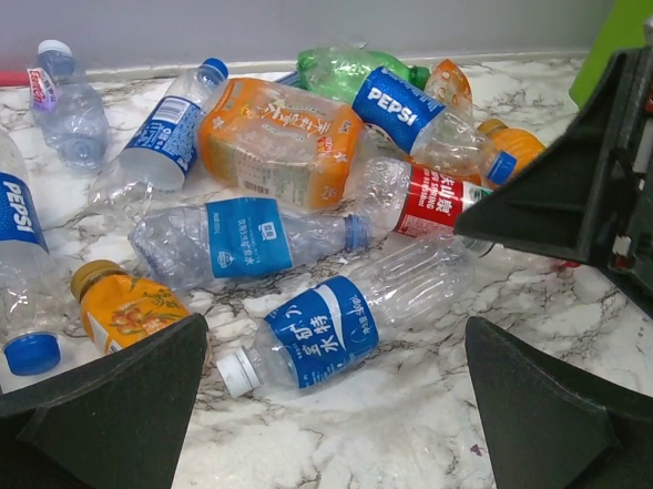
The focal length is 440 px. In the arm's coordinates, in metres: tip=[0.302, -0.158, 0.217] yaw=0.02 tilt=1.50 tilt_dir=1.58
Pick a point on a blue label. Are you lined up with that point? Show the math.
Blue label: at (325, 326)
Spot straight below the gripper: (310, 460)
Gap right in the picture ≈ 0.004 m
Gap up in the picture ≈ 0.076 m
Picture right, in the arm's axes = (cos(yaw), sin(yaw)) = (cos(0.02), sin(0.02)) = (1.000, 0.020)
Picture up, in the arm's axes = (-sin(yaw), cos(yaw)) = (-0.020, 1.000)
Move = gap right × picture right + gap up × picture up = 0.004 × (1.000, 0.020) + 0.076 × (-0.020, 1.000) = (0.002, 0.076) m
Goal = tip + move = (0.302, -0.158) + (0.002, 0.076) = (0.304, -0.082) m
Length of the move = √(0.002² + 0.076²) = 0.076 m
Lined up (within 0.02 m)? 0.076 ≥ 0.02, so no
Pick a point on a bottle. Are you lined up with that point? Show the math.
Bottle: at (238, 237)
Spot straight below the gripper: (310, 460)
Gap right in the picture ≈ -0.070 m
Gap up in the picture ≈ 0.159 m
Picture right, in the arm's axes = (cos(yaw), sin(yaw)) = (cos(0.02), sin(0.02)) = (1.000, 0.020)
Picture up, in the arm's axes = (-sin(yaw), cos(yaw)) = (-0.020, 1.000)
Move = gap right × picture right + gap up × picture up = -0.070 × (1.000, 0.020) + 0.159 × (-0.020, 1.000) = (-0.073, 0.158) m
Goal = tip + move = (0.302, -0.158) + (-0.073, 0.158) = (0.229, 0.000) m
Length of the move = √((-0.073)² + 0.158²) = 0.174 m
Lined up (within 0.02 m)? 0.174 ≥ 0.02, so no
